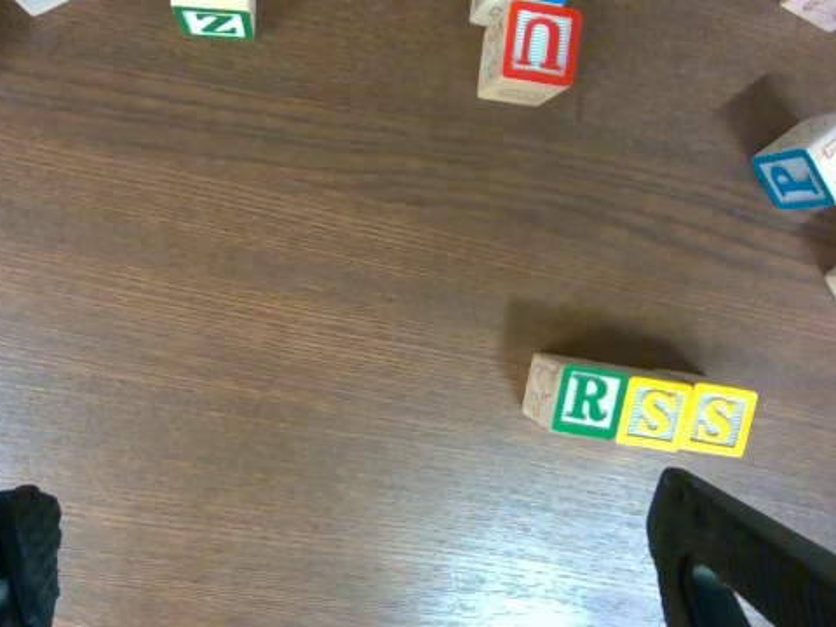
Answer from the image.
[request] Relative to the claw's center line in the wrist camera, how far up or down is the ladybug-marked cube at pixel (829, 155)? No need to be exact.
[reply] Target offset 3 cm up.
[request] Would the gripper have to move left or right to meet the ladybug-marked cube at pixel (829, 155)?
[reply] From what I can see, right.
[request] How far forward is the ladybug-marked cube at pixel (829, 155), measured from the fingertips along where the gripper points? No need to be exact.
[reply] 18 cm.
